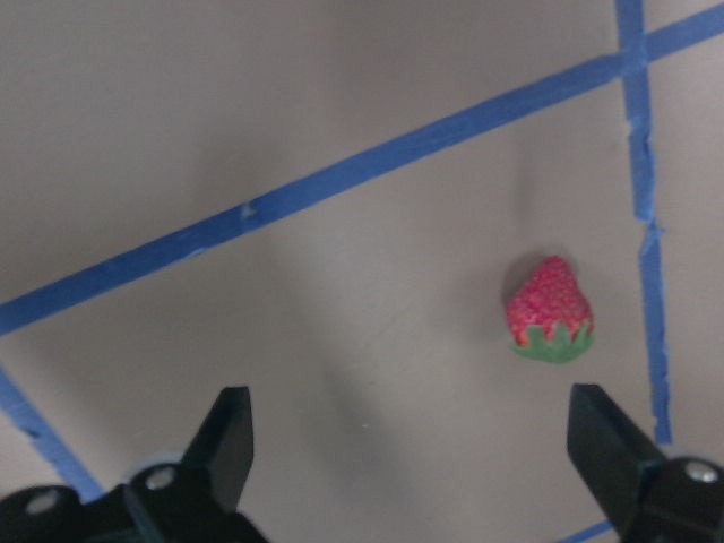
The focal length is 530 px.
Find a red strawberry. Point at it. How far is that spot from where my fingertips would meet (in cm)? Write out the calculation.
Where the fingertips would meet: pixel (408, 398), depth ≈ 15.9 cm
Red strawberry: pixel (549, 313), depth ≈ 18.5 cm
Ahead = object depth - fingertip depth = 18.5 - 15.9 = 2.6 cm
Right of the fingertips ≈ 5.1 cm
Down from the fingertips ≈ -2.3 cm
Straight-line distance = √(ahead² + right² + down²) = √(2.6² + 5.1² + (-2.3)²) = 6.2 cm
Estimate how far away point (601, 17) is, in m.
0.170
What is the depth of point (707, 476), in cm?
9.6
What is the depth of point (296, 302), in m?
0.187
